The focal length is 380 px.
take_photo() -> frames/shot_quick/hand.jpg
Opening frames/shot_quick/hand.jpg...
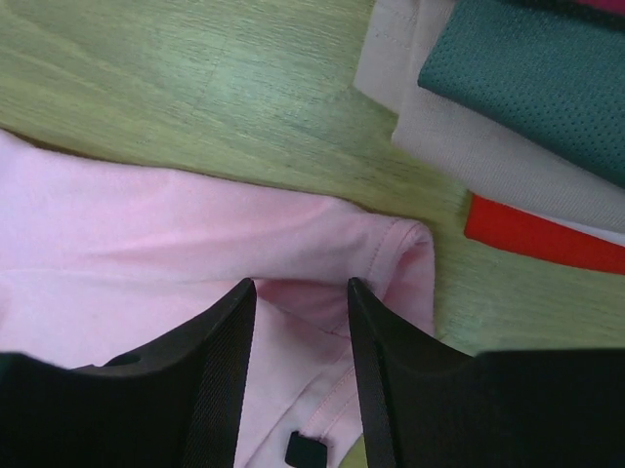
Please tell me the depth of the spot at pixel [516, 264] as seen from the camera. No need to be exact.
about 14 cm
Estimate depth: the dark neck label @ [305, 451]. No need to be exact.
about 17 cm
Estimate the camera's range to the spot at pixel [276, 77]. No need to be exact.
about 14 cm
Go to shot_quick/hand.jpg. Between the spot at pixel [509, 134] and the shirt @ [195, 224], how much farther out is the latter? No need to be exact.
about 7 cm
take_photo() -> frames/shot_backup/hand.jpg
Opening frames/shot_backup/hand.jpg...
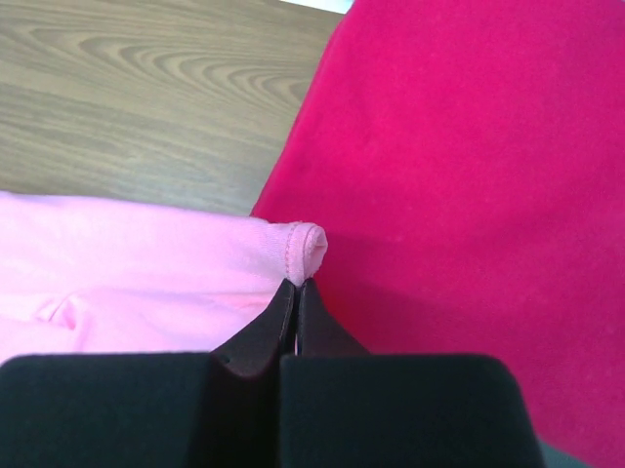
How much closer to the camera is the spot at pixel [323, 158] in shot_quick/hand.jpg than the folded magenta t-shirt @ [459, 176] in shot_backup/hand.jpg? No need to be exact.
3 cm
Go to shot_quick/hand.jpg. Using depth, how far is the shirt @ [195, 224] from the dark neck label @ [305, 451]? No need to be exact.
about 11 cm
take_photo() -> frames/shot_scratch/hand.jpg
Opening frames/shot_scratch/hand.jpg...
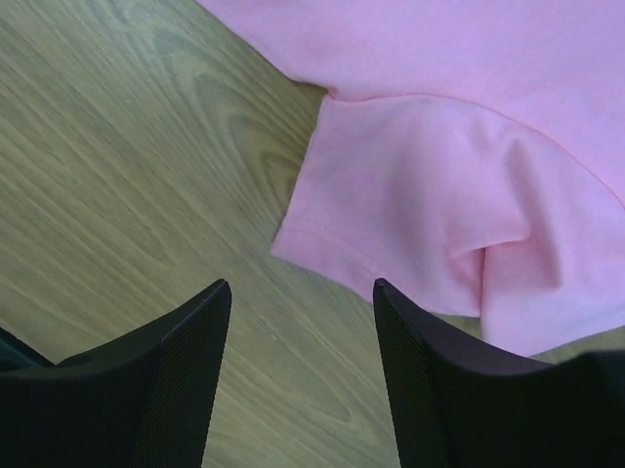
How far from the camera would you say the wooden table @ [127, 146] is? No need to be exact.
about 17 cm
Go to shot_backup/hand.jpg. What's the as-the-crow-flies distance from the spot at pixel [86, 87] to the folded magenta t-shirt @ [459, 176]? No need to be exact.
about 29 cm
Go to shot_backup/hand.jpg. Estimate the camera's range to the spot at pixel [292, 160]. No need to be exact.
about 20 cm
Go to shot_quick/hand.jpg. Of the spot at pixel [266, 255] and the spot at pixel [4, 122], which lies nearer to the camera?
the spot at pixel [266, 255]
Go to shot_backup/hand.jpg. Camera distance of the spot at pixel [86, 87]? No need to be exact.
about 29 cm
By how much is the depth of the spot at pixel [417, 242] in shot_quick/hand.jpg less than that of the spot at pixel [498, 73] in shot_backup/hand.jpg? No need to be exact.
4 cm
